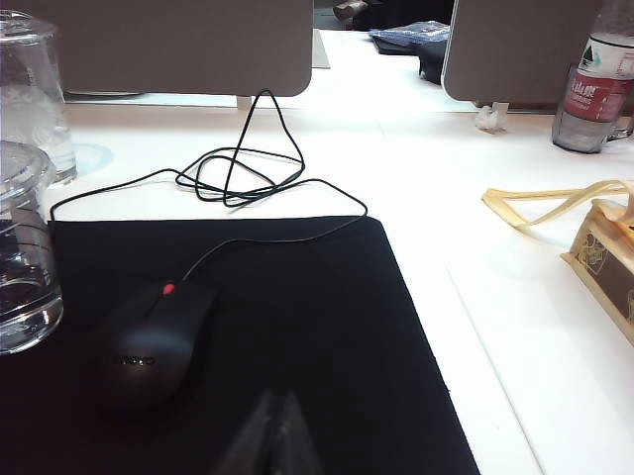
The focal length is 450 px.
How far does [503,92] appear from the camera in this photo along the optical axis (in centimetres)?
68.4

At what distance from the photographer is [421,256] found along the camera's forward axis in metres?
0.381

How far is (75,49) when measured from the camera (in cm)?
62.0

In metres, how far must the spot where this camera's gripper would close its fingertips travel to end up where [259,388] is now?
0.173

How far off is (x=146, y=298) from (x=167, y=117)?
43.3cm

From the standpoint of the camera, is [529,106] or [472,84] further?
[529,106]

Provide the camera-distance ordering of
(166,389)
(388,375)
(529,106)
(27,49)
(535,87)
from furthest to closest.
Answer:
(529,106) → (535,87) → (27,49) → (388,375) → (166,389)

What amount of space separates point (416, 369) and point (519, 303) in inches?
4.42

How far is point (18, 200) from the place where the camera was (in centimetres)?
22.9

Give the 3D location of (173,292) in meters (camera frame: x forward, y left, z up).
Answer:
(0.293, 0.097, -0.037)

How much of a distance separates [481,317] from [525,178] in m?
0.262

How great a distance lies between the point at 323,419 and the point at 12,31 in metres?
0.411

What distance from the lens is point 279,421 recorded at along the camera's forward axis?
24.2cm

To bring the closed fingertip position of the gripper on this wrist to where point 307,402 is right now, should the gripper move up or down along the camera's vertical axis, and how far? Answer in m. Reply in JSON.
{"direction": "down", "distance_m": 0.056}

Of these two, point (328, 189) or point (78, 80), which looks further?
point (78, 80)

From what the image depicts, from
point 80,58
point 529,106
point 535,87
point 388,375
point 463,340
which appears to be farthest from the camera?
point 529,106

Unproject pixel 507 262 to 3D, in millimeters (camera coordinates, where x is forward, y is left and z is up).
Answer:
(378, -155, -22)

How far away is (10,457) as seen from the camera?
0.219 m

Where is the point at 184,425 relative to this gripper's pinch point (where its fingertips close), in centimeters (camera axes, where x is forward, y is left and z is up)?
(14.2, 6.4, -6.2)

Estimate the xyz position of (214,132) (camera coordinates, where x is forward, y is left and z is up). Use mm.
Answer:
(606, 145, 140)

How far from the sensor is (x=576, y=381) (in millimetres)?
276

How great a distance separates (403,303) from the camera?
0.326m

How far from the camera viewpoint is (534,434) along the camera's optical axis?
0.245 metres

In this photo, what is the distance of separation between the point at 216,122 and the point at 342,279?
0.391m

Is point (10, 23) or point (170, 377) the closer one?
point (170, 377)

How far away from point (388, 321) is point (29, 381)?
0.220 meters

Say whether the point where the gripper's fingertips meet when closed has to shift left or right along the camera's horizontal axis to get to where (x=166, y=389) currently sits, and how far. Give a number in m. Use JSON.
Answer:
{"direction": "left", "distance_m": 0.072}
